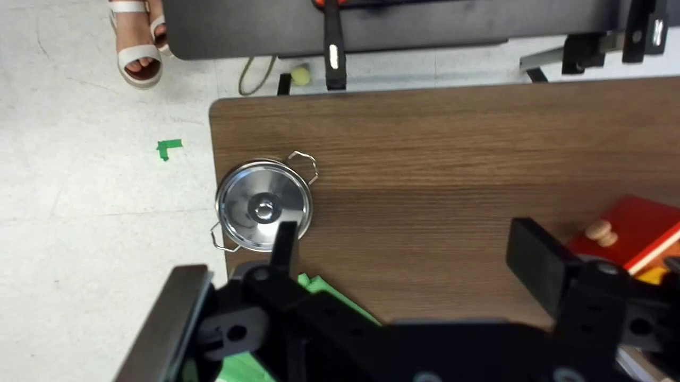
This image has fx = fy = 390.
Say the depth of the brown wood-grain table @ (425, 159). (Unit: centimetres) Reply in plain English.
Relative to the camera, the brown wood-grain table @ (425, 159) sits at a depth of 42.9 cm.

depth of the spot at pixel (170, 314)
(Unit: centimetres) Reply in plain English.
The spot at pixel (170, 314) appears at a camera distance of 9.4 cm.

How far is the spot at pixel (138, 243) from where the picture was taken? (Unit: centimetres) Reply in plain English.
The camera is separated from the spot at pixel (138, 243) by 127.7 cm.

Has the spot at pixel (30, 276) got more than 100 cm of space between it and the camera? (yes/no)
Yes.

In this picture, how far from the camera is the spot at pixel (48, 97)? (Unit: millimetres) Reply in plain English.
The z-distance from the camera to the spot at pixel (48, 97) is 1170 mm.

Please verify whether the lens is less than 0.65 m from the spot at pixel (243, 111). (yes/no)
Yes.

